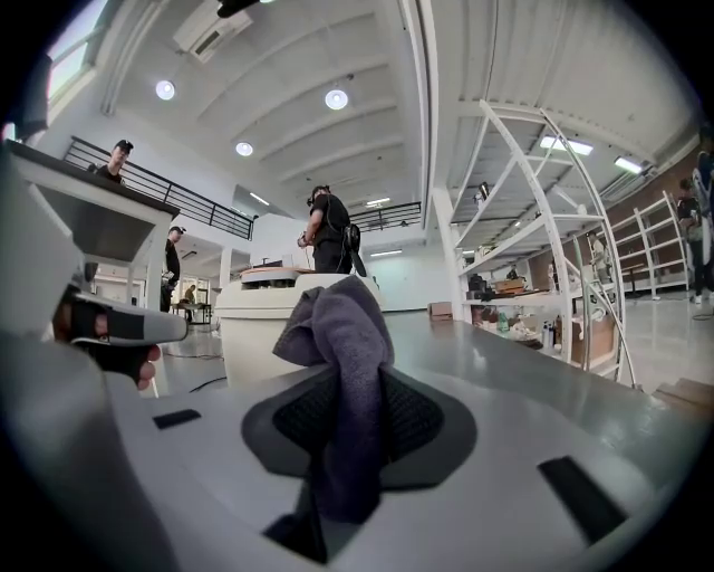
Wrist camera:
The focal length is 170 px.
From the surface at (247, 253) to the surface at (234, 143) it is 4.01 m.
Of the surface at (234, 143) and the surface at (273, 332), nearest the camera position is the surface at (273, 332).
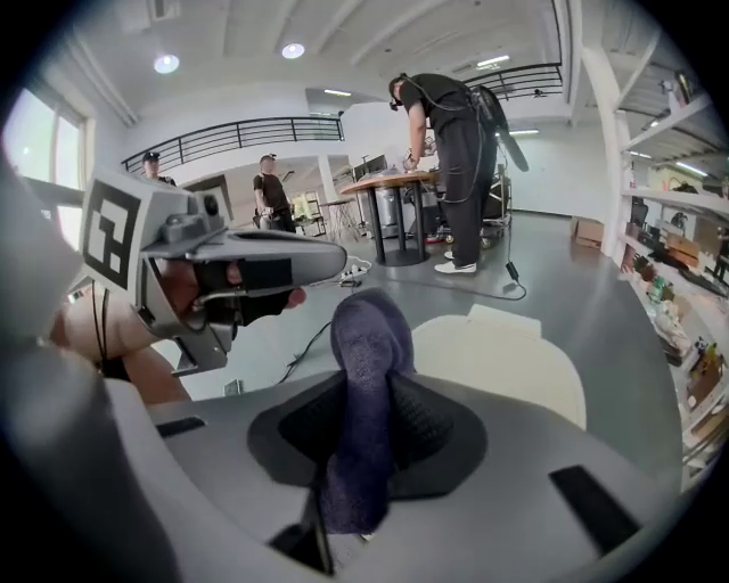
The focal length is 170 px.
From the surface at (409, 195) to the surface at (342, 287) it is 1.50 m.
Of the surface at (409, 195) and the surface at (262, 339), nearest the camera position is the surface at (262, 339).
